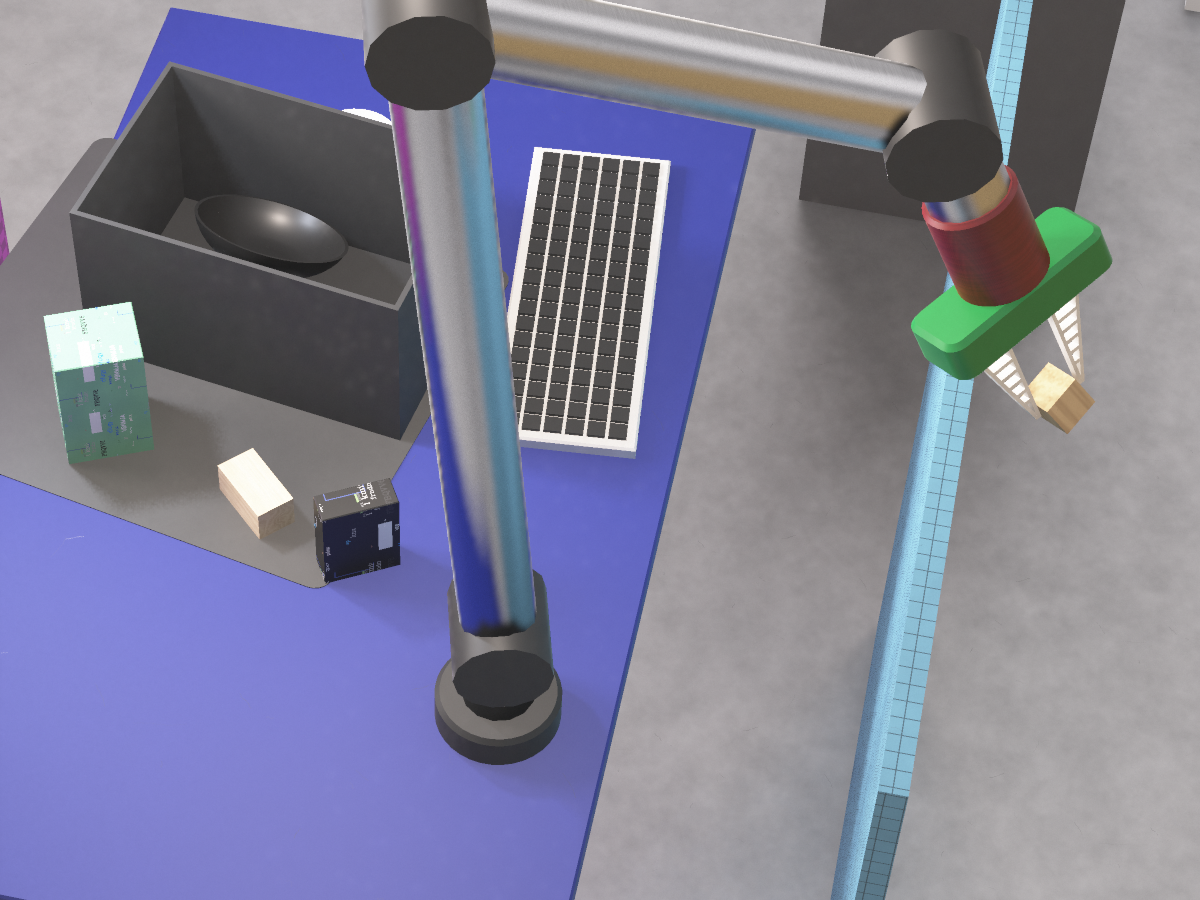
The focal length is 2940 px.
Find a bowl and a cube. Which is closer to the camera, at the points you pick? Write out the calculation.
Bowl: pixel (270, 234), depth ≈ 265.7 cm
Cube: pixel (1060, 398), depth ≈ 211.0 cm
Compare the depths: 211.0 < 265.7
Closer to the camera: cube
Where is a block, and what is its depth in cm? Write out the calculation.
Location: (256, 493)
Edge pixels: (230, 460), (283, 527)
Apparent size = √((283 - 230)² + (527 - 460)²) = 85 px
True size ≈ 7.4 cm
Distance from the camera = focal length · true size / apparent size = 2940 · 7.4 / 85 = 256.0 cm
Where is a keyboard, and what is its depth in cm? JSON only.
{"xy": [585, 299], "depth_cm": 265.7}
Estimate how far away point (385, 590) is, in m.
2.463
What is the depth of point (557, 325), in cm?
264.0
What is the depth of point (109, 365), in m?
2.448
